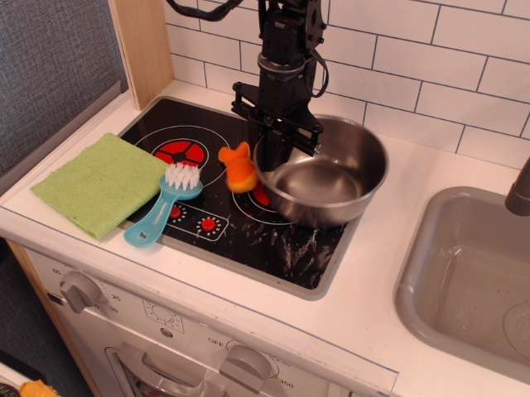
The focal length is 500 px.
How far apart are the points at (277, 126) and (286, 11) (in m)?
0.100
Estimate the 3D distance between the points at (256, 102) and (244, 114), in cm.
3.1
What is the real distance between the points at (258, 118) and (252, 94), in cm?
2.3
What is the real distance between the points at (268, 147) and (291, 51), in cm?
9.5
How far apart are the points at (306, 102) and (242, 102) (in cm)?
6.5
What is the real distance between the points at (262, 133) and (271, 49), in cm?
9.6
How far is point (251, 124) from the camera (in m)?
0.469
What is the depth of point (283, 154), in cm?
48.7
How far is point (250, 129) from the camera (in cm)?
47.3
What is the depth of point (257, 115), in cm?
46.7
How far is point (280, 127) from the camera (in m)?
0.454
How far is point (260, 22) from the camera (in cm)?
41.3
